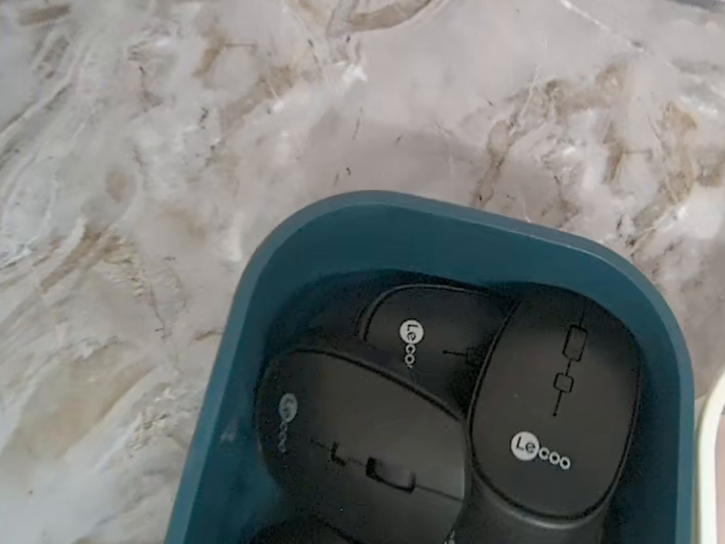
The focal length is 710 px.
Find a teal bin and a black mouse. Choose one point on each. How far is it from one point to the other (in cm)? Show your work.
Teal bin: pixel (360, 237), depth ≈ 27.2 cm
Black mouse: pixel (557, 386), depth ≈ 25.4 cm
Gap in the image plane ≈ 8.8 cm
Depth gap = 27.2 - 25.4 = 1.8 cm
Total distance = √(gap in the image plane² + depth gap²) = √(8.8² + 1.8²) = 9.0 cm
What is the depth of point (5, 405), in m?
0.28
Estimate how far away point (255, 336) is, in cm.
25.3
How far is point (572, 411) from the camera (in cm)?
25.0
